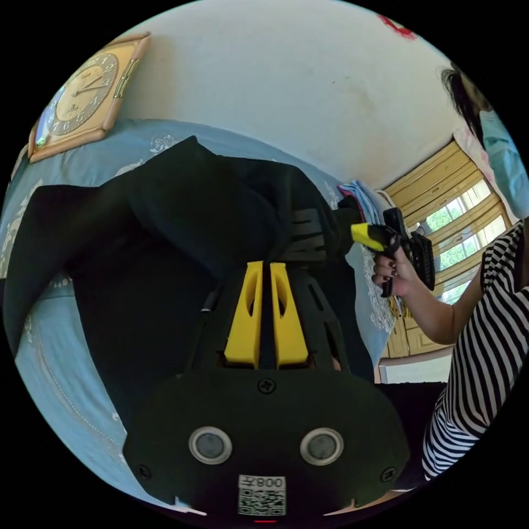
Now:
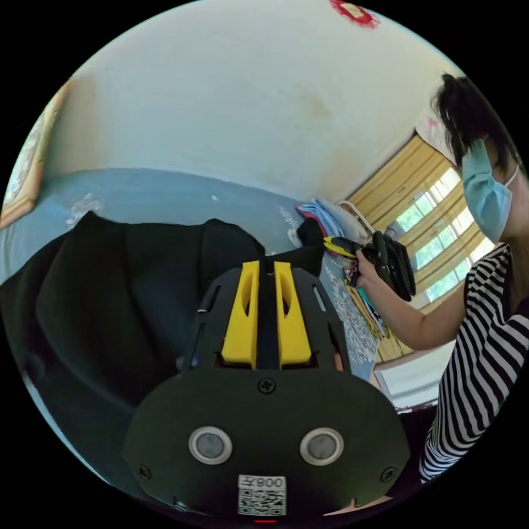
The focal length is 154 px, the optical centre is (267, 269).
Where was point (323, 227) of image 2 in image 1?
[360, 206]
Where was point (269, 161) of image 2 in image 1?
[320, 140]
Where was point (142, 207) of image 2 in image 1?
[220, 154]
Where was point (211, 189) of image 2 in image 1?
[271, 154]
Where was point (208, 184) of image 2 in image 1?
[268, 150]
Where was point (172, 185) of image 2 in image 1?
[240, 144]
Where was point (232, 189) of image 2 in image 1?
[287, 158]
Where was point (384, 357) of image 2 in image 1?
[392, 353]
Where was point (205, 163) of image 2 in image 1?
[267, 132]
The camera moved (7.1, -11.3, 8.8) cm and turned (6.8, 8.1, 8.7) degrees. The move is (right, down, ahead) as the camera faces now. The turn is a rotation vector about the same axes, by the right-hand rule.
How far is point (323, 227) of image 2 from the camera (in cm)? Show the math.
Same point in image 1: (360, 206)
Lens distortion: too large to triangulate
Depth by eye ≈ 74.8 cm
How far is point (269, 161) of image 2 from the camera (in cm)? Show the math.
Same point in image 1: (320, 140)
Lens distortion: too large to triangulate
Depth by eye ≈ 61.5 cm
